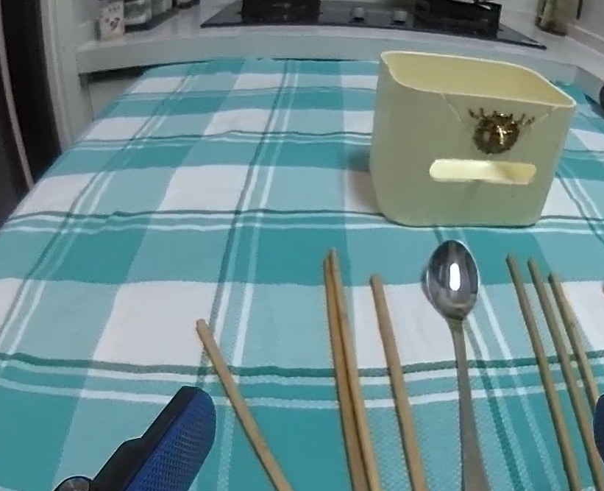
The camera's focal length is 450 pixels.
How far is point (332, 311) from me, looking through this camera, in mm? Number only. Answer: 304
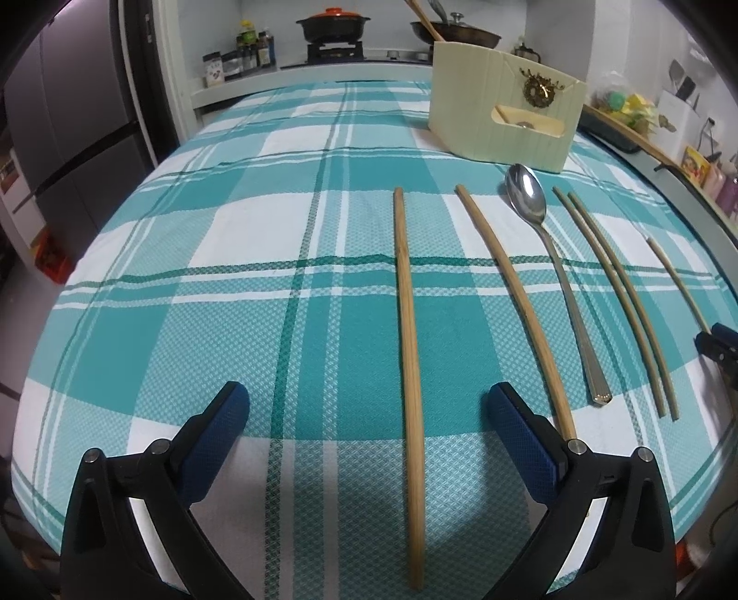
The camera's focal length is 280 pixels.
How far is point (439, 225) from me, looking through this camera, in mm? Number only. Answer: 178
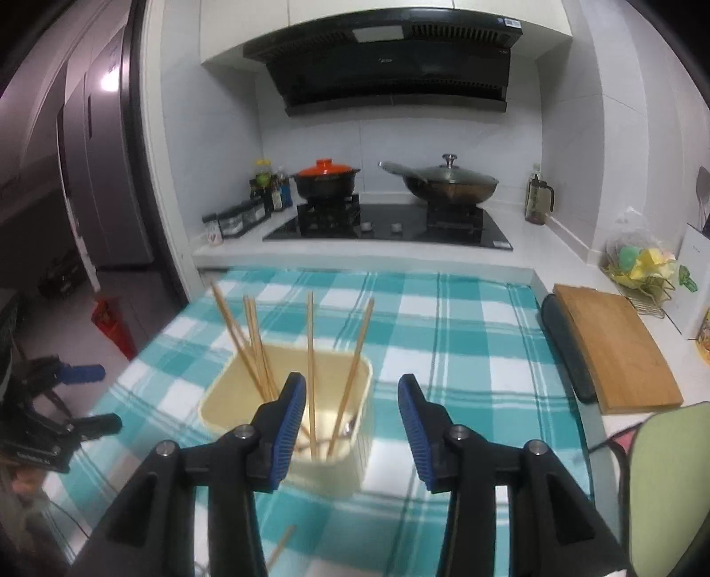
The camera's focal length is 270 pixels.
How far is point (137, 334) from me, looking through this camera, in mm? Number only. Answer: 1227
